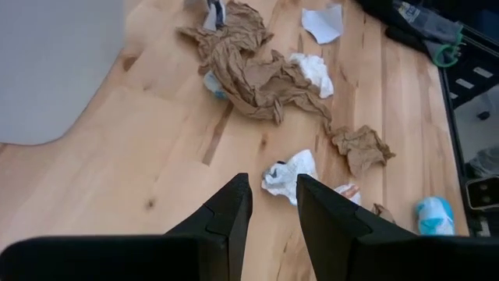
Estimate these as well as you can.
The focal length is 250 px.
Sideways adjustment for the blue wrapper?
right: 0.212 m
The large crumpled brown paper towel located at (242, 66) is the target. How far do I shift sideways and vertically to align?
left: 0.022 m, up: 0.038 m
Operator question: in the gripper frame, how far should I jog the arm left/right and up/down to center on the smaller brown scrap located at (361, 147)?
right: 0.138 m, down: 0.067 m
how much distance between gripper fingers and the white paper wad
approximately 0.179 m
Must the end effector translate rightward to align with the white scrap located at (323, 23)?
yes
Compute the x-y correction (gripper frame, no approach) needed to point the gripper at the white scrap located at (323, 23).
right: 0.119 m, up: 0.104 m
